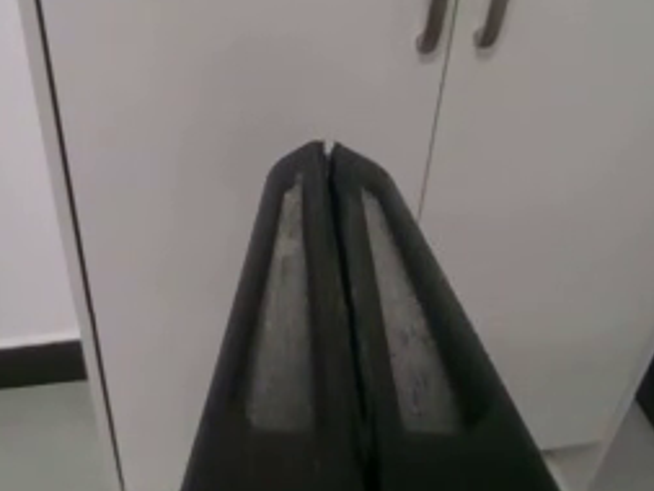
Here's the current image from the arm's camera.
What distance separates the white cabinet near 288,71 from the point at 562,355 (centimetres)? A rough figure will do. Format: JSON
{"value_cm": 39}
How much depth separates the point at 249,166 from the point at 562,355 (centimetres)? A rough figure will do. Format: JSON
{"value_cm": 22}
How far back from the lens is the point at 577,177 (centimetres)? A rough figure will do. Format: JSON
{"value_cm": 59}
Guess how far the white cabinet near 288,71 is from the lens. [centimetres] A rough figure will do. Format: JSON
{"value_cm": 47}
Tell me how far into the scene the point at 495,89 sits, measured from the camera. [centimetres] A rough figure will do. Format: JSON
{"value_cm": 52}
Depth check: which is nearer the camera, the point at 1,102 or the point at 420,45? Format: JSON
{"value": "point at 420,45"}
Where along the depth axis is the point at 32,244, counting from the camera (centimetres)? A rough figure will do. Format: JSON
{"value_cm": 85}
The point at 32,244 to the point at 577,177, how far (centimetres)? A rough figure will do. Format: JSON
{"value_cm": 54}
